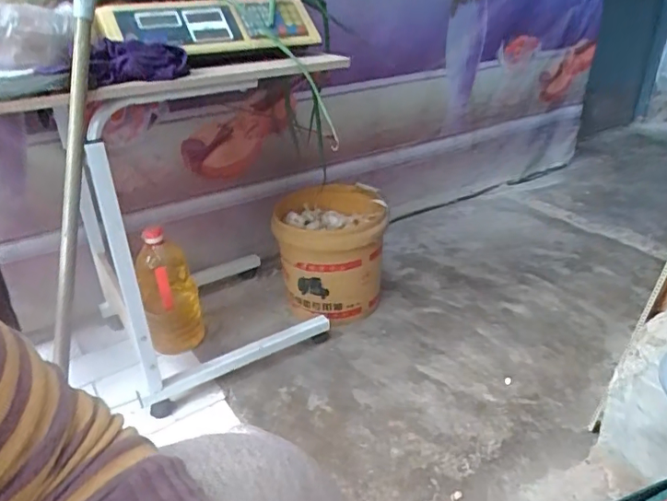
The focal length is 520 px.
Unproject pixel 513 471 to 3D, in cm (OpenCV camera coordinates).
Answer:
(28.0, 34.4, 81.7)

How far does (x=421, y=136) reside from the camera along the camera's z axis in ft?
4.780

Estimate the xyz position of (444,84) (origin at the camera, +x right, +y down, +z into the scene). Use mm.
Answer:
(287, -430, 1359)

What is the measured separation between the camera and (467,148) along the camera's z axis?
159.3 centimetres

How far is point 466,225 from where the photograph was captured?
1.527 meters

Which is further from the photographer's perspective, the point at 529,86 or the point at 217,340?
the point at 529,86

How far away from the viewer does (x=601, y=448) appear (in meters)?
0.617

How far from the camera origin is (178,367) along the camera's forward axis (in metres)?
1.027

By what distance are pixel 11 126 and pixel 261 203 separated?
498mm

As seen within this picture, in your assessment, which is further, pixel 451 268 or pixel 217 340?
pixel 451 268

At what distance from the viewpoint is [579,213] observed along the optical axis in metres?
1.496

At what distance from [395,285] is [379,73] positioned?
0.503 m

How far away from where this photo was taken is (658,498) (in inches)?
18.14

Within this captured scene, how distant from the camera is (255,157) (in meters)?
1.281

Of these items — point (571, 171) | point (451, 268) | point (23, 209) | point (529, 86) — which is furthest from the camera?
point (571, 171)

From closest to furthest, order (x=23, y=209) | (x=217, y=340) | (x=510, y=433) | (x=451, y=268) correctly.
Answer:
(x=510, y=433) → (x=23, y=209) → (x=217, y=340) → (x=451, y=268)

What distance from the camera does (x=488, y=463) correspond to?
0.837m

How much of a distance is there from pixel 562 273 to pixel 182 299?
91.0 cm

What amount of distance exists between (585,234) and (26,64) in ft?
4.280

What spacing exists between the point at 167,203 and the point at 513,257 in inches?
34.83

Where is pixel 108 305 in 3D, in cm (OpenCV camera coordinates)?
(-52.3, 12.7, 121.8)

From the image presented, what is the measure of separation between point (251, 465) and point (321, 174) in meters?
0.982

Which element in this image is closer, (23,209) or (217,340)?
(23,209)
